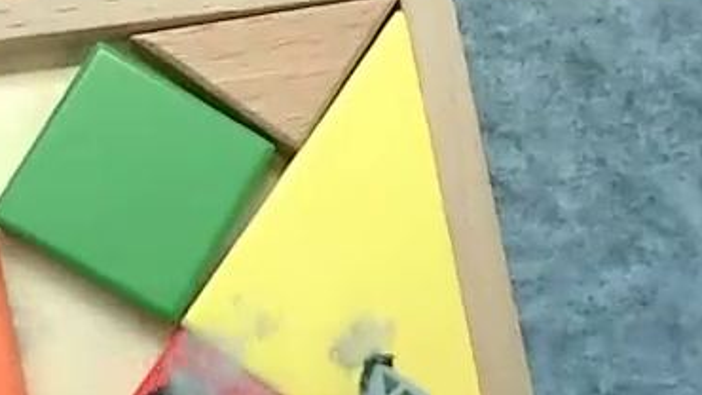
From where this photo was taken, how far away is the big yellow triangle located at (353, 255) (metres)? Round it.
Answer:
I'd estimate 0.15m.
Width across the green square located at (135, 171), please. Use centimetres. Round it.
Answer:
It's about 4cm across.
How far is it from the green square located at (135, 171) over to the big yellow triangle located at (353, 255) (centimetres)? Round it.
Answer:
approx 4cm
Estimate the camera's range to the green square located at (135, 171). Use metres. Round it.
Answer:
The depth is 0.14m.
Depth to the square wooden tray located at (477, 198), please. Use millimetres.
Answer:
The camera is 151mm from the square wooden tray located at (477, 198).
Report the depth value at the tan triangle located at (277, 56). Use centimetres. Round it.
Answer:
It's 15cm away.
